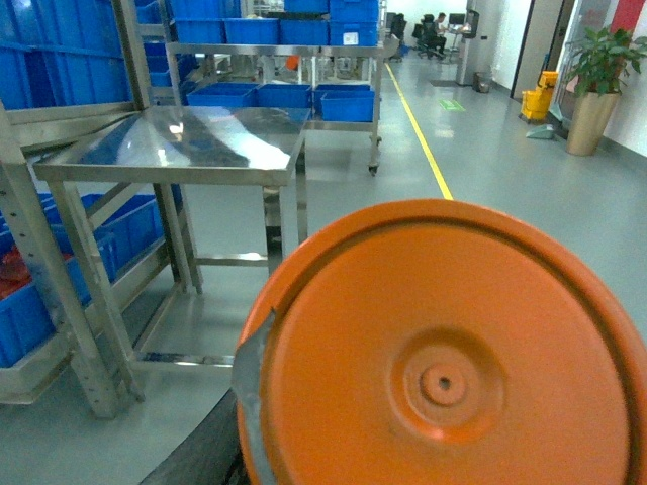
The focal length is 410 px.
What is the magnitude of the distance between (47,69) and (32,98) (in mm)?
84

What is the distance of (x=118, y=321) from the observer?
1.12 meters

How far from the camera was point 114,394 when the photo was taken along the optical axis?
119.3cm

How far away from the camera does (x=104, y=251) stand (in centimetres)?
126.8

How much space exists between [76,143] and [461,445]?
1.15 m

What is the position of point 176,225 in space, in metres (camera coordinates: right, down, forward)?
(-0.597, -0.101, 1.555)

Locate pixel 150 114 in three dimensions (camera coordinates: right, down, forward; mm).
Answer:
(-572, -433, 1271)

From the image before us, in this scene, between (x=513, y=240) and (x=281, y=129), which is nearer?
(x=513, y=240)

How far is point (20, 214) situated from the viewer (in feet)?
2.78

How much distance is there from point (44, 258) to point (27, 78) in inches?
18.68

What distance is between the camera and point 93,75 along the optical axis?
1178mm

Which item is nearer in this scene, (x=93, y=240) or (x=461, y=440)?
(x=461, y=440)

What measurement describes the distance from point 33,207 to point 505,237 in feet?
3.40

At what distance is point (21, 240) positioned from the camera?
0.88 meters

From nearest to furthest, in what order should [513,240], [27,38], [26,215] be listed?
1. [513,240]
2. [26,215]
3. [27,38]

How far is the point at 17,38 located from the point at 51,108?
0.21 meters

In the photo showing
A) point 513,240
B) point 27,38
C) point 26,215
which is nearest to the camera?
point 513,240

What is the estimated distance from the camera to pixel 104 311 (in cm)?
107.1

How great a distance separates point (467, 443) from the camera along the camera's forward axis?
0.08 meters

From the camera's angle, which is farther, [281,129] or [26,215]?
[281,129]

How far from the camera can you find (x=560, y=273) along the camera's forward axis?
0.249 ft

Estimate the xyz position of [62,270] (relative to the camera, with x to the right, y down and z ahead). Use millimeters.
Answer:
(-637, 43, 952)

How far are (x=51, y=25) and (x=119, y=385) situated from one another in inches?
39.99
